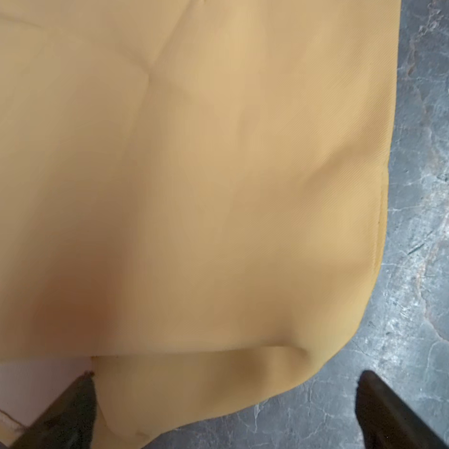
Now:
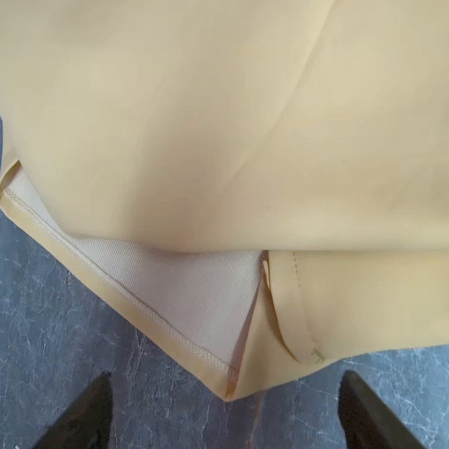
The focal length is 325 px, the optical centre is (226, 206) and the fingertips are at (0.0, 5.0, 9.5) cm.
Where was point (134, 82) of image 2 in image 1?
out of view
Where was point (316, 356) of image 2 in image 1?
[140, 436]
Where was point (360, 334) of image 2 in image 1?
[166, 415]
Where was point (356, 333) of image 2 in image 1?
[163, 415]
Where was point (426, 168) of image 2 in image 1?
[207, 272]
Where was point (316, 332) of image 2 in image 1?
[135, 418]
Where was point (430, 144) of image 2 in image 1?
[213, 248]
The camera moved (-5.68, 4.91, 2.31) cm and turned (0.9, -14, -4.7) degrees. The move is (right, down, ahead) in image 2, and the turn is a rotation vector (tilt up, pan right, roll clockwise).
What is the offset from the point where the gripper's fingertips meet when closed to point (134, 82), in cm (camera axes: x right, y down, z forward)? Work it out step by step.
Same point in image 1: out of view, so can't triangulate
Depth by eye ≈ 20.2 cm
Right of the camera ≈ -5.7 cm
Down from the camera ≈ -7.2 cm
Offset = (right, down, depth) - fingertips = (-5.7, -7.2, 20.2) - (0.0, 5.0, 9.5) = (-5.7, -12.2, 10.7) cm
Between the fingers? no
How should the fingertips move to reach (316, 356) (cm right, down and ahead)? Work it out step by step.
Same point in image 1: (140, 436)
Lens distortion: small
Corrected for the turn = (140, 436) rotated by (-0.9, 14, 4.7) degrees = (203, 430)
Parallax in x = 203 - 316 = -113 px
Pixels from centre = 203 - 226 = -23 px
Depth = (focal length · move right - pixels from centre · move ahead) / parallax = (325 · (-5.68) - (-23) · 2.31) / (-113) = (-1846 - (-53.13)) / (-113) = -1792.87 / (-113) = 15.9 cm
Right of the camera ≈ 4.4 cm
Down from the camera ≈ 6.9 cm
Offset = (right, down, depth) - fingertips = (4.4, 6.9, 15.9) - (0.0, 5.0, 9.5) = (4.4, 1.9, 6.4) cm
Between the fingers? no
